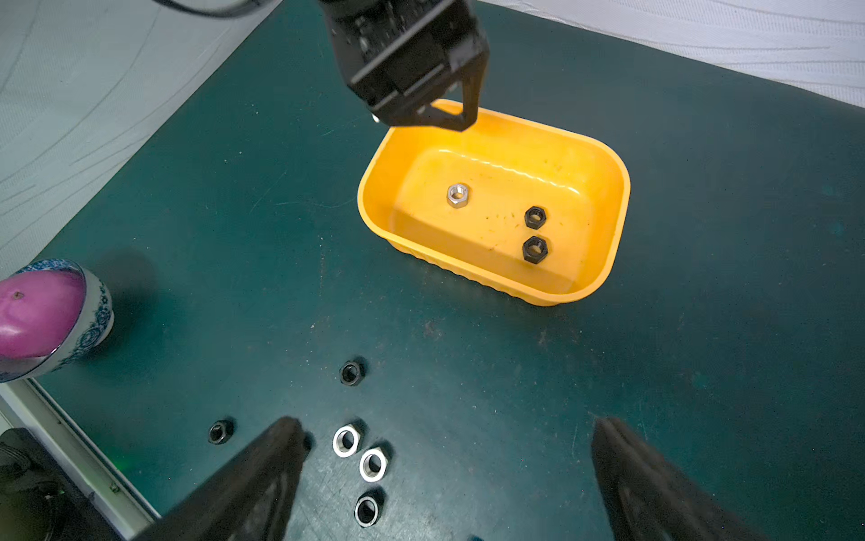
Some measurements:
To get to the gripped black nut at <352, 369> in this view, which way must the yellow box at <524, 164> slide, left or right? left
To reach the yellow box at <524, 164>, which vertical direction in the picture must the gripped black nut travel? up
